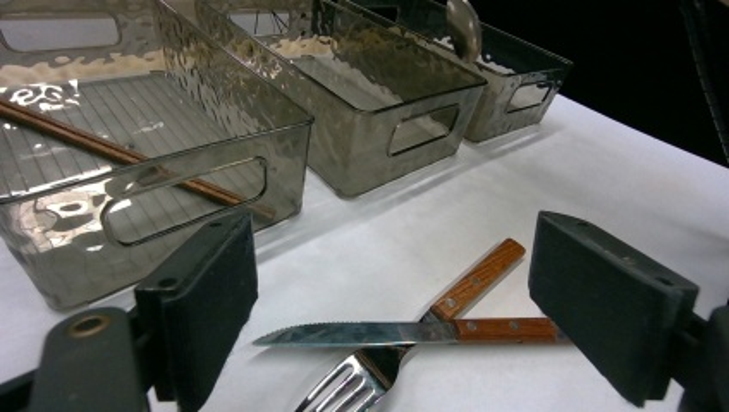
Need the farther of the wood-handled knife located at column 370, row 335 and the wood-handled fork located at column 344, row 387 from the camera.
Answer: the wood-handled knife
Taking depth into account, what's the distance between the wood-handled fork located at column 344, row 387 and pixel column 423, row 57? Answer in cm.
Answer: 31.6 cm
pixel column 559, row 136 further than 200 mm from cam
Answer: yes
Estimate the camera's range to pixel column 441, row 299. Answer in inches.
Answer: 8.7 in
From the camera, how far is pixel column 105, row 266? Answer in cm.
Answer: 18.1 cm
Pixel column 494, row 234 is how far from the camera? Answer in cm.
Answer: 29.1 cm
